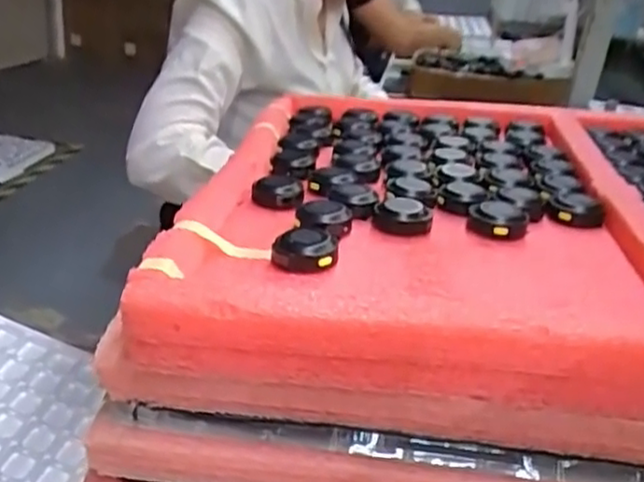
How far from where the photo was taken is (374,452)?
0.929 feet

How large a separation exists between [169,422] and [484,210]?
0.193 m

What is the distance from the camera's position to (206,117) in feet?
2.639

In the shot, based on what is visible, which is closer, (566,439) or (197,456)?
(566,439)

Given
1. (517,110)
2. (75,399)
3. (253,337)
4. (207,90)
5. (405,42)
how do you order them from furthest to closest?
(405,42), (75,399), (207,90), (517,110), (253,337)

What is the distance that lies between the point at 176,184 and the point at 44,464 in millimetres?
378

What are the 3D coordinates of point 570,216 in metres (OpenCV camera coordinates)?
(0.135, -0.013, 0.371)

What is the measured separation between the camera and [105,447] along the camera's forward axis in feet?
0.958

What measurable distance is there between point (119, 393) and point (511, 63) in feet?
3.684

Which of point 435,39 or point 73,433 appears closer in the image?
point 73,433

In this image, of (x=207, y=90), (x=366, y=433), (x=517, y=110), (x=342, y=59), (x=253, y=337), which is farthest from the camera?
(x=342, y=59)

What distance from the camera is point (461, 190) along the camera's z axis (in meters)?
0.398

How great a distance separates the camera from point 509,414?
0.843 ft

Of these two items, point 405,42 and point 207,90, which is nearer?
point 207,90

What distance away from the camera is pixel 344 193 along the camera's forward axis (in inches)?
14.79

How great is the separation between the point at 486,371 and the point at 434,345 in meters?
0.023

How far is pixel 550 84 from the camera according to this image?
1269mm

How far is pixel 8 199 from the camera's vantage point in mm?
2694

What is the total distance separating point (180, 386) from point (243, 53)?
672 mm

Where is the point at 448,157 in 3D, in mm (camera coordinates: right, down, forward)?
(81, -54, 439)

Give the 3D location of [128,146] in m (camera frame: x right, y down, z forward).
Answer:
(-0.227, -0.110, 0.791)

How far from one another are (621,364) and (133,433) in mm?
198

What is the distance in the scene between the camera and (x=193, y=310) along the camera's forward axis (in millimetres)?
250
